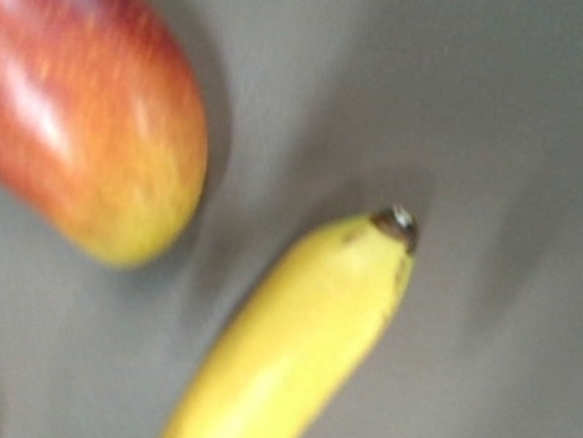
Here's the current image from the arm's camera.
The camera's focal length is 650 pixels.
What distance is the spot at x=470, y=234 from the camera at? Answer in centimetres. 20.6 centimetres
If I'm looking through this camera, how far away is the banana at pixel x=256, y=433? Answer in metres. 0.188 metres
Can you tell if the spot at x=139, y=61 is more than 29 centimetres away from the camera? no
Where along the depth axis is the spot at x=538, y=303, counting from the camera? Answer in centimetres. 20.9 centimetres
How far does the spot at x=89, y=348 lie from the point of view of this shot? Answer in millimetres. 225 millimetres
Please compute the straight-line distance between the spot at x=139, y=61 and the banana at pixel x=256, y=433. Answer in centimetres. 10.9 centimetres
